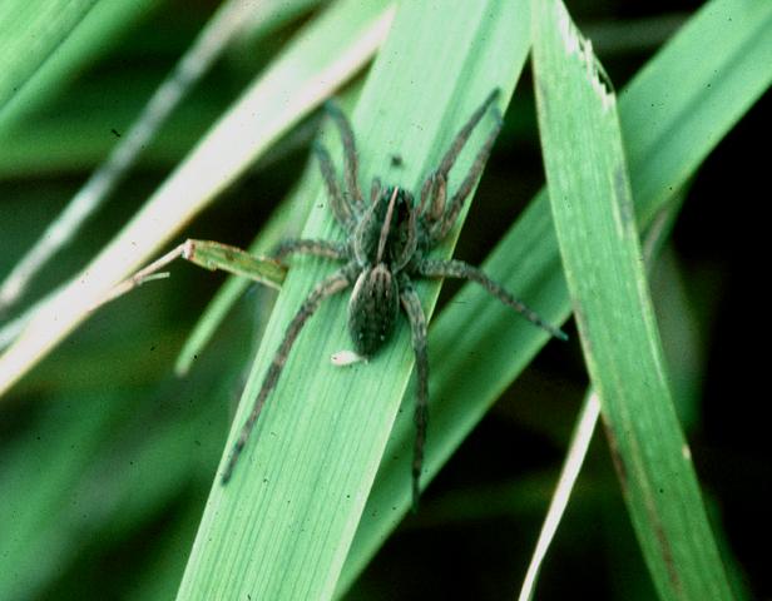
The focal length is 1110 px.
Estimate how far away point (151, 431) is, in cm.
8.9
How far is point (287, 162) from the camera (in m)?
0.095
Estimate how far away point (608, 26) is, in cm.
9.1
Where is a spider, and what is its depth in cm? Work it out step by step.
Position in the image: (386, 262)
Edge pixels: (224, 483), (491, 93)
Apparent size = sqrt((491 - 224)^2 + (483 - 93)^2) = 473 px
Physical size ≈ 3.3 cm
Depth = focal length * physical size / apparent size = 1110 * 3.3 / 473 = 7.7 cm
